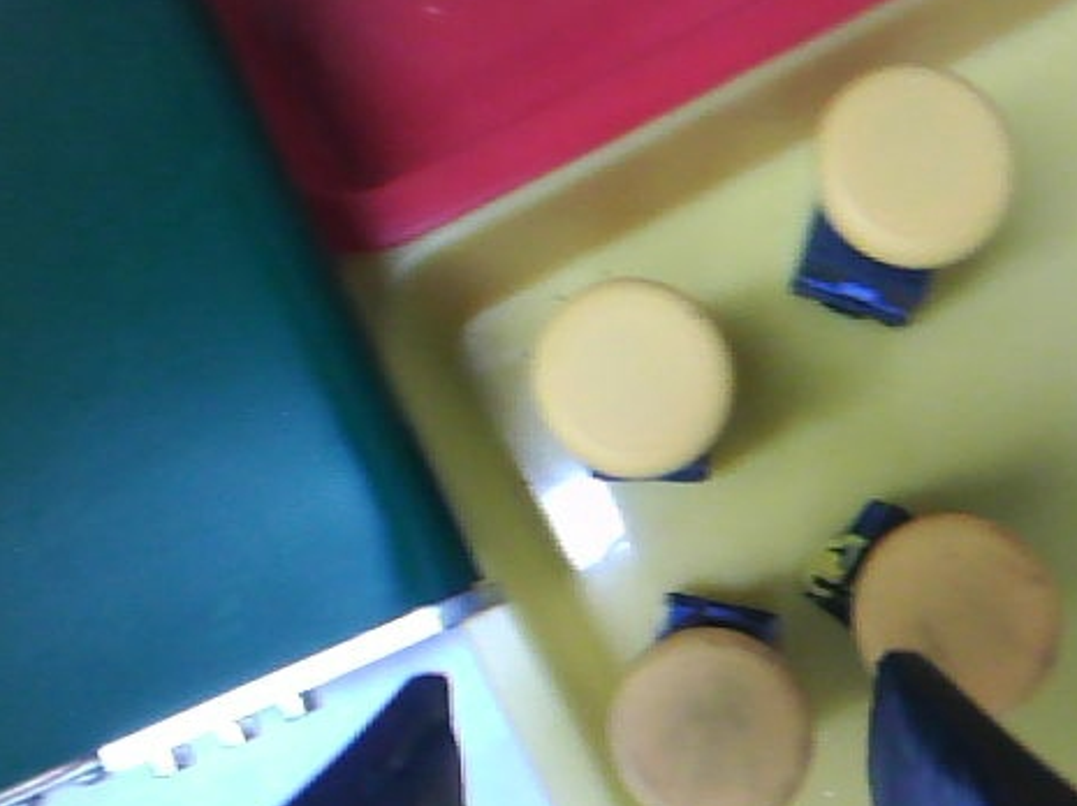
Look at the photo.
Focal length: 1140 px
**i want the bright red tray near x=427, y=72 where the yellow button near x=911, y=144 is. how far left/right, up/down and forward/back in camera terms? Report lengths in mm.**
right: 108 millimeters, down: 40 millimeters, back: 81 millimeters

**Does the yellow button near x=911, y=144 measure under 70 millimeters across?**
yep

